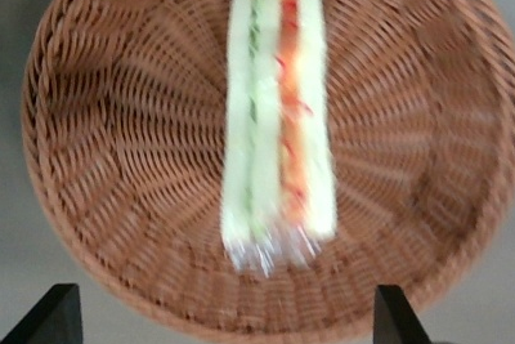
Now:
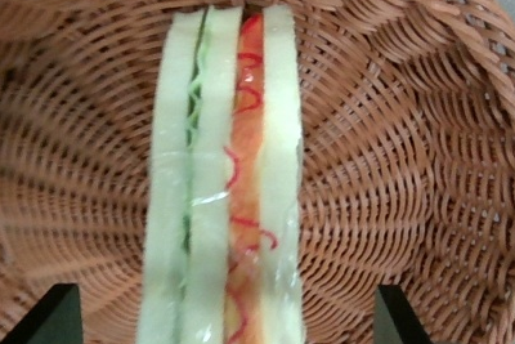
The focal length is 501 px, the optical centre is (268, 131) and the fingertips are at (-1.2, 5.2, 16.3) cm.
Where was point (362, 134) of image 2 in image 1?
[376, 63]
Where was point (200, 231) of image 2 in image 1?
[261, 106]
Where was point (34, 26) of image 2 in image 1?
out of view
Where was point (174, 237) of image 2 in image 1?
[245, 111]
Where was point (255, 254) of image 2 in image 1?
[298, 118]
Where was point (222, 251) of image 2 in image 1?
[276, 115]
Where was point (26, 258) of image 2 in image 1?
[138, 175]
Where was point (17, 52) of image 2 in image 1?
[134, 19]
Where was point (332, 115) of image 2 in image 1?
[353, 49]
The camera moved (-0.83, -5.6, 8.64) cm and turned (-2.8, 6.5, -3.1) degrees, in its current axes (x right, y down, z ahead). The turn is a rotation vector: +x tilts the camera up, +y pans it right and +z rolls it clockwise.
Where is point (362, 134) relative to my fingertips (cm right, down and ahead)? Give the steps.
In image 1: (376, 63)
Lens distortion: small
Without the rotation = (376, 63) rotated by (2.8, -6.5, 3.1) degrees = (322, 44)
Parallax in y = 44 - 134 = -90 px
Pixels from centre = 44 - 131 = -87 px
Depth = (focal length * move down - pixels from centre * move ahead) / parallax = (501 * (-5.6) - (-87) * 8.64) / (-90) = (-2805.6 - (-751.68)) / (-90) = -2053.92 / (-90) = 22.8 cm
Right of the camera = (x - centre x) * depth / focal length = (362 - 268) * 22.8 / 501 = 4.3 cm
Down from the camera = (y - centre y) * depth / focal length = (134 - 131) * 22.8 / 501 = 0.1 cm
Offset = (right, down, depth) - fingertips = (4.3, 0.1, 22.8) - (-1.2, 5.2, 16.3) = (5.5, -5.1, 6.5) cm
Between the fingers? no
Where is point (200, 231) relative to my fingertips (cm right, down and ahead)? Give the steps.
In image 1: (261, 106)
Lens distortion: small
Without the rotation = (261, 106) rotated by (2.8, -6.5, 3.1) degrees = (206, 79)
Parallax in y = 79 - 231 = -152 px
Pixels from centre = 79 - 131 = -52 px
Depth = (focal length * move down - pixels from centre * move ahead) / parallax = (501 * (-5.6) - (-52) * 8.64) / (-152) = (-2805.6 - (-449.28)) / (-152) = -2356.32 / (-152) = 15.5 cm
Right of the camera = (x - centre x) * depth / focal length = (200 - 268) * 15.5 / 501 = -2.1 cm
Down from the camera = (y - centre y) * depth / focal length = (231 - 131) * 15.5 / 501 = 3.1 cm
Offset = (right, down, depth) - fingertips = (-2.1, 3.1, 15.5) - (-1.2, 5.2, 16.3) = (-0.9, -2.1, -0.8) cm
Between the fingers? no
